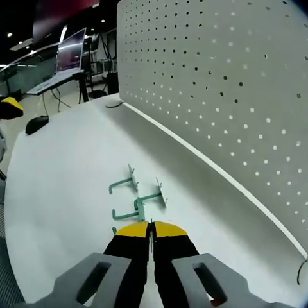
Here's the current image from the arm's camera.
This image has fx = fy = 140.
**Question:** Work out how far the worktop seen at (59, 173) is from the camera's viewpoint. Report lengths in m. Number only.
**Answer:** 0.203

**Question:** depth of pixel (155, 178)
Report lengths in m. Number only.
**Answer:** 0.209

**Question:** Estimate depth: pixel (190, 204). Report lengths in m. Number only.
**Answer:** 0.177

**Question:** How far does the camera sit from pixel (147, 172) (m)? Number only.
**Answer:** 0.217

**Question:** i need the depth for pixel (81, 135)
Report lengths in m. Number only.
**Answer:** 0.292

